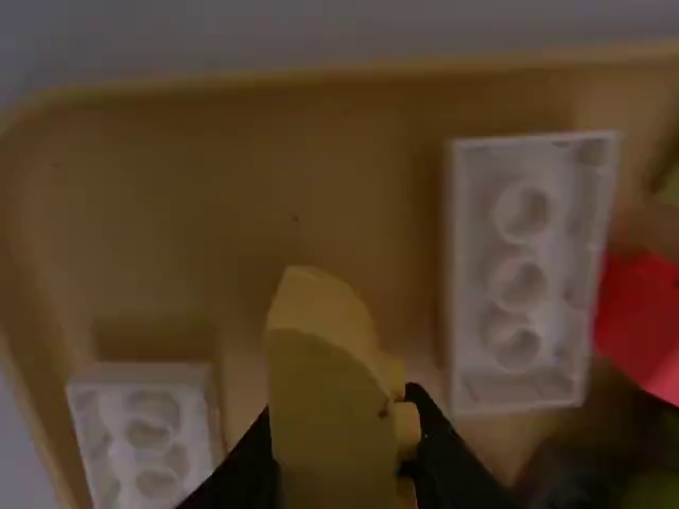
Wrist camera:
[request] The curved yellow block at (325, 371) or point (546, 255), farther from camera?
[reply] I'd go with point (546, 255).
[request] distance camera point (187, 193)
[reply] Somewhere near 9.0 cm.
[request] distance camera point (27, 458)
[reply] Around 11.4 cm.
